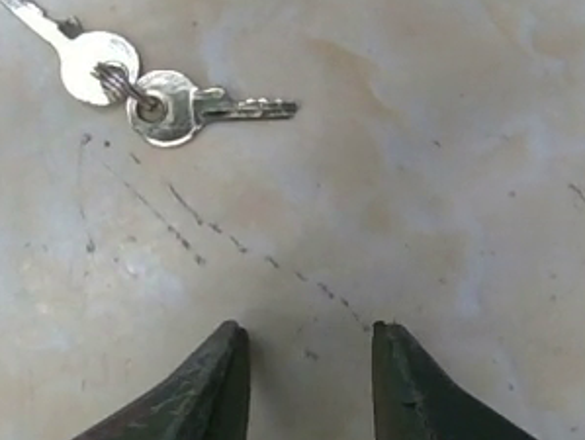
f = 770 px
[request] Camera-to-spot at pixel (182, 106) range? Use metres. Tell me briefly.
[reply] 0.153 m.
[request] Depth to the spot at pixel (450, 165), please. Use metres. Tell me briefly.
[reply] Roughly 0.153 m from the viewpoint.
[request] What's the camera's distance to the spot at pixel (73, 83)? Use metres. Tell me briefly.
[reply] 0.153 m, roughly.
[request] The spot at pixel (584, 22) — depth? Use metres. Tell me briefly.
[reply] Around 0.154 m.
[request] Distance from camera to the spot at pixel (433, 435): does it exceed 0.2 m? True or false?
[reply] false
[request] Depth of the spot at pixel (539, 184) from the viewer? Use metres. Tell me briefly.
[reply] Somewhere near 0.153 m.
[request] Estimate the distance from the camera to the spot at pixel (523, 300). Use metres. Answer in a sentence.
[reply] It's 0.153 m away.
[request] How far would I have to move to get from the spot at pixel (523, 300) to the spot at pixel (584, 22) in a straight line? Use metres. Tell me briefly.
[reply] Close to 0.058 m.
